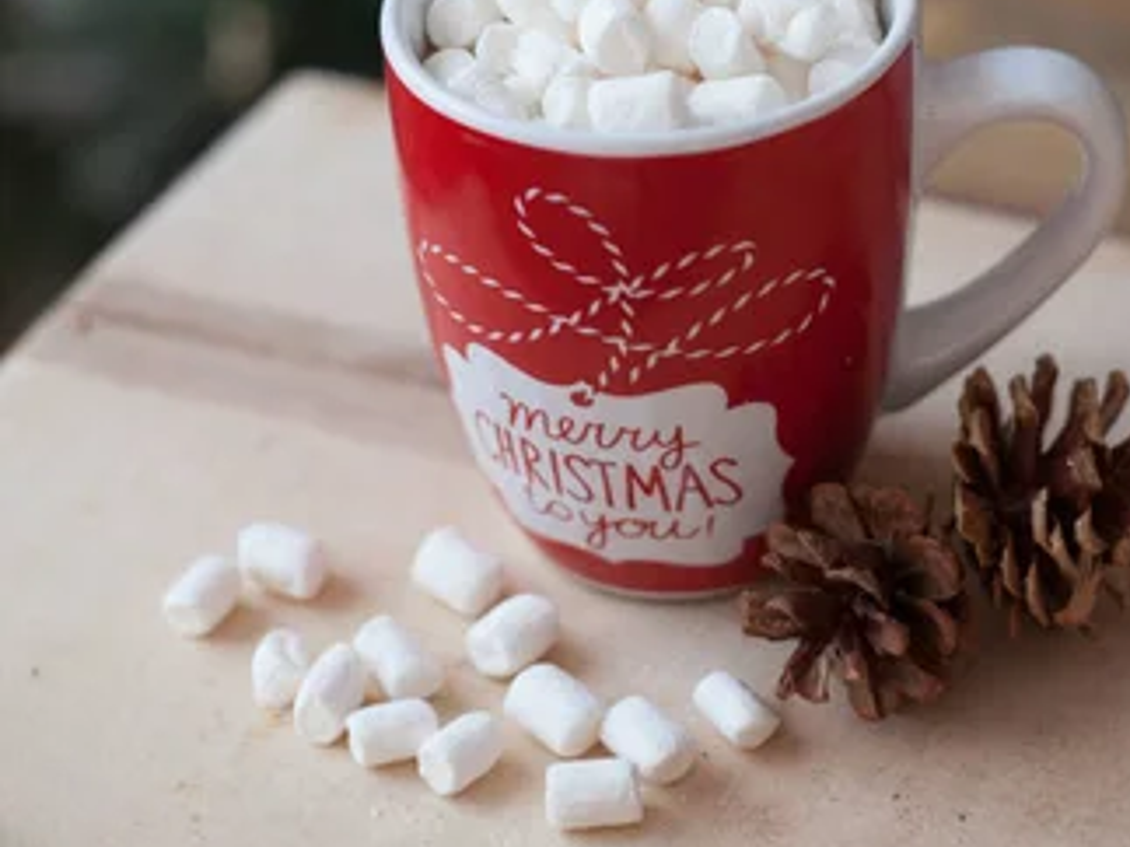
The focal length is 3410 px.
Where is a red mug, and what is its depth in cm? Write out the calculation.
Position in the image: (704, 278)
Edges: (439, 348), (1124, 173)
Size in the image = sqrt((1124 - 439)**2 + (348 - 173)**2) = 707 px
True size ~ 12.2 cm
Depth = focal length * true size / size in the image = 3410 * 12.2 / 707 = 58.8 cm
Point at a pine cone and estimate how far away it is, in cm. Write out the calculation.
Position in the image: (1061, 491)
Edges: (1051, 624), (1054, 362)
Size in the image = sqrt((1054 - 1051)**2 + (624 - 362)**2) = 262 px
True size ~ 4.6 cm
Depth = focal length * true size / size in the image = 3410 * 4.6 / 262 = 59.9 cm
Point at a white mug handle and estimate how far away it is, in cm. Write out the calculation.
Position in the image: (1047, 243)
Edges: (904, 407), (1058, 54)
Size in the image = sqrt((1058 - 904)**2 + (407 - 54)**2) = 385 px
True size ~ 7.0 cm
Depth = focal length * true size / size in the image = 3410 * 7.0 / 385 = 62.0 cm
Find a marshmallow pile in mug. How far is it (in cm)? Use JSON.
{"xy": [666, 5], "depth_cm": 58.0}
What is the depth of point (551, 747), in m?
0.581
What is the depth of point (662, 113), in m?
0.562
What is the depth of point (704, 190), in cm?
56.4
